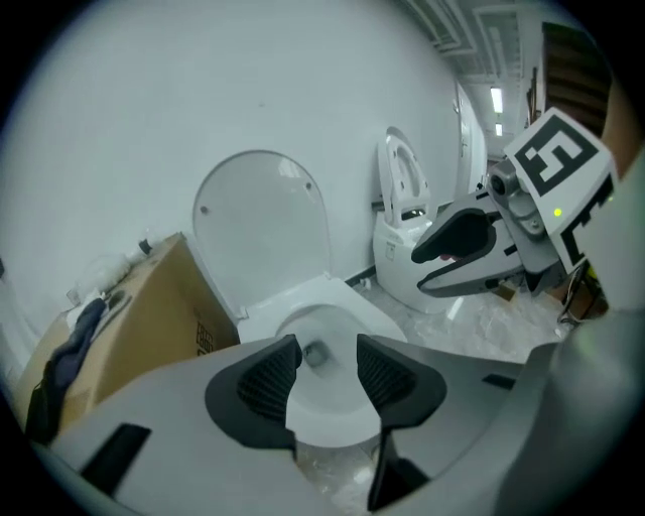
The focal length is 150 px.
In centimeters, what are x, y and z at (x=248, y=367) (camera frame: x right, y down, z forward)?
(-3.8, 5.3, 6.1)

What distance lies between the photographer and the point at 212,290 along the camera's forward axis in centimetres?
53.9

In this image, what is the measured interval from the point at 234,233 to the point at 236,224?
23mm

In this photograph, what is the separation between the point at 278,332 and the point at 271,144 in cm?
67.3

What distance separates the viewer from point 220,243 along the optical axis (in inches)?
12.99

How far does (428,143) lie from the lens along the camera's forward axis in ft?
3.567

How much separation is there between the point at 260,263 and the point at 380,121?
105.2 centimetres

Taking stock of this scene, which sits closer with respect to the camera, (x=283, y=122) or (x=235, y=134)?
(x=235, y=134)

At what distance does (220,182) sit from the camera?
11.52 inches

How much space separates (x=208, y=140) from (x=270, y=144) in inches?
9.15

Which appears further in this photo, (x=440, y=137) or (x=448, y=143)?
(x=448, y=143)

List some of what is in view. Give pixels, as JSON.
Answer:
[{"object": "wall", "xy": [302, 111]}]

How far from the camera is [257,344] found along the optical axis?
0.088m

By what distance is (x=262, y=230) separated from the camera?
38.2 cm

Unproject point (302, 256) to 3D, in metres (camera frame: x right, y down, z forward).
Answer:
(-0.072, -0.007, 0.470)

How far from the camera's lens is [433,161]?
123.4 cm

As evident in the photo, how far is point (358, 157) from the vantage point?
2.424 feet
